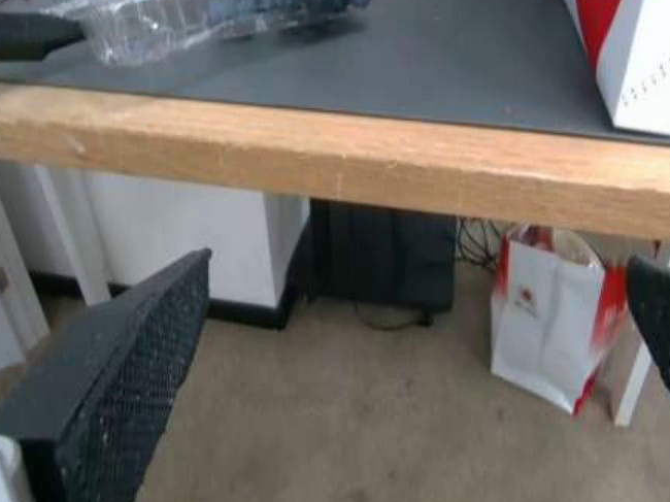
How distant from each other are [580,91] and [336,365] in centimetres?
98.2

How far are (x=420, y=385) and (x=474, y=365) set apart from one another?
0.475 feet

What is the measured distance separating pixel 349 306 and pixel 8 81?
1061 mm

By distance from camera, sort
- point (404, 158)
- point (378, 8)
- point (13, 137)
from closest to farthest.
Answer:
point (404, 158) < point (13, 137) < point (378, 8)

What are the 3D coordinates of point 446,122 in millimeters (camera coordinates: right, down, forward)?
(64, -54, 277)

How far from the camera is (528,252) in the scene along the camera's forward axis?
3.307 feet

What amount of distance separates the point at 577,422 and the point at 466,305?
35.9cm

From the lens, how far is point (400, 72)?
0.324 meters

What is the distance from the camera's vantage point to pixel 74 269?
49.87 inches

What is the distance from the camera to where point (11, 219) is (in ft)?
4.282

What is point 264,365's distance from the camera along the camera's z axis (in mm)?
1236

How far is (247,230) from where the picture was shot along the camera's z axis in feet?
3.935

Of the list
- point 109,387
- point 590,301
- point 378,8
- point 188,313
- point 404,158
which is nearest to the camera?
point 109,387

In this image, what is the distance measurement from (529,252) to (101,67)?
87.2 centimetres

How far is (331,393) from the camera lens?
117.0 centimetres

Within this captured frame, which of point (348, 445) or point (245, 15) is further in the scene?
point (348, 445)

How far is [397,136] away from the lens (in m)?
0.271

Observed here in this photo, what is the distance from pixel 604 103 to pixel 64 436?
0.302m

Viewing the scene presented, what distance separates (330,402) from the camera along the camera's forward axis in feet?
3.784

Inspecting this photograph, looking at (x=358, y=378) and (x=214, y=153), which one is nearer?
(x=214, y=153)

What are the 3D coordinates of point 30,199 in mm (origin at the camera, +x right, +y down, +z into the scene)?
(-733, -93, 1263)

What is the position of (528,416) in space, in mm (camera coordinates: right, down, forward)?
(437, 283, 1094)
